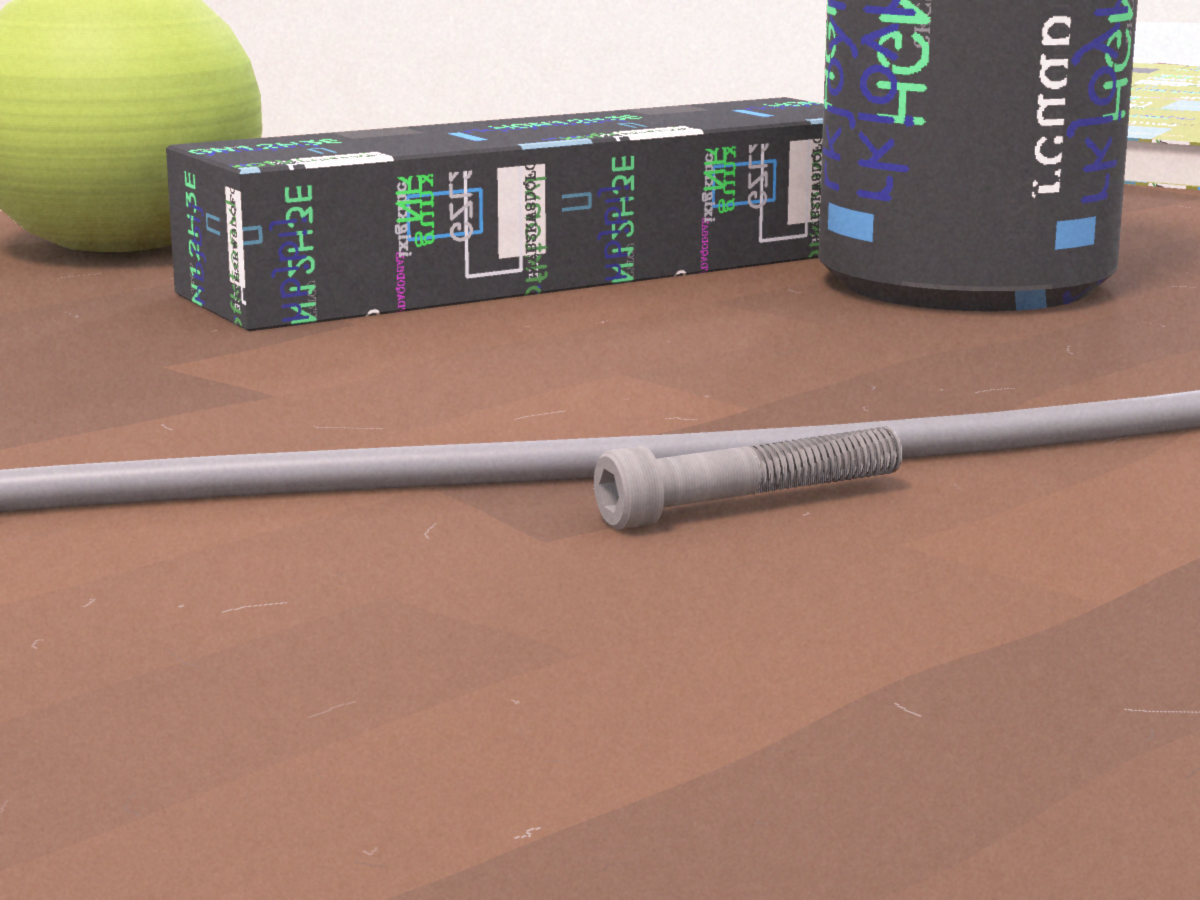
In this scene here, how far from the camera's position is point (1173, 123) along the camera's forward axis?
661 mm

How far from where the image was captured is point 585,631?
0.274 m

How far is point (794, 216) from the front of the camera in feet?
1.680

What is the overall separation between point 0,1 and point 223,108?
2800 mm

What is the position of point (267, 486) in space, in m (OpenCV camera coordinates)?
(-0.054, 0.006, 0.329)

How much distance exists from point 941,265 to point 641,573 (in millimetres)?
183

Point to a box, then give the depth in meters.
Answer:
[490, 208], 0.465 meters

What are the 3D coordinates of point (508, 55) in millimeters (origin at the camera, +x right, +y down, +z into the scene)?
(-134, -576, 2955)

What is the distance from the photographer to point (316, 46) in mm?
3015

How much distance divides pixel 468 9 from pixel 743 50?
40.9cm

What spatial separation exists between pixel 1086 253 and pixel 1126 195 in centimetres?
16.5

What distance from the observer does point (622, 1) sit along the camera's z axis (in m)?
2.895

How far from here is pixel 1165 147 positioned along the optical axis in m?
0.627

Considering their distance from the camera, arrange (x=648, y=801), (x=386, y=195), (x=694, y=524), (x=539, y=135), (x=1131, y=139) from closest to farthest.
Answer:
1. (x=648, y=801)
2. (x=694, y=524)
3. (x=386, y=195)
4. (x=539, y=135)
5. (x=1131, y=139)

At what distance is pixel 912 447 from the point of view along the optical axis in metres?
0.348

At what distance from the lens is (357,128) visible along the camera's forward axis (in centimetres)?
303.7

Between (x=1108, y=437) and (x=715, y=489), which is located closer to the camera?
(x=715, y=489)

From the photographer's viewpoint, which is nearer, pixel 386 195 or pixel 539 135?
pixel 386 195
